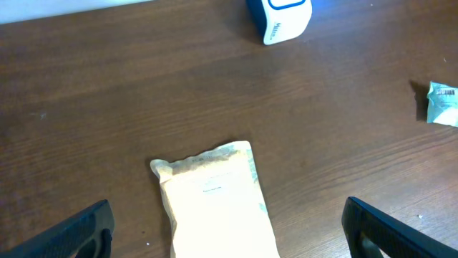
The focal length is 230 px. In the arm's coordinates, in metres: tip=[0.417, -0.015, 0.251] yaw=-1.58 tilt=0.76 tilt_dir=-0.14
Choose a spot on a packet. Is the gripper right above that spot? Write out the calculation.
Packet: pixel (210, 189)
Where the gripper would land: (205, 203)
Offset right in the picture ≈ 0.006 m
Offset up in the picture ≈ 0.018 m
Picture right, in the arm's axes = (cos(yaw), sin(yaw)) = (cos(-1.58), sin(-1.58)) = (-0.009, -1.000)
Picture up, in the arm's axes = (-sin(yaw), cos(yaw)) = (1.000, -0.009)
Move = offset right × picture right + offset up × picture up = 0.006 × (-0.009, -1.000) + 0.018 × (1.000, -0.009) = (0.018, -0.006) m
Goal = tip + move = (0.417, -0.015) + (0.018, -0.006) = (0.435, -0.021) m
Distance to move = √(0.018² + (-0.006)²) = 0.019 m
Lined up (within 0.02 m)? 0.019 < 0.02, so yes
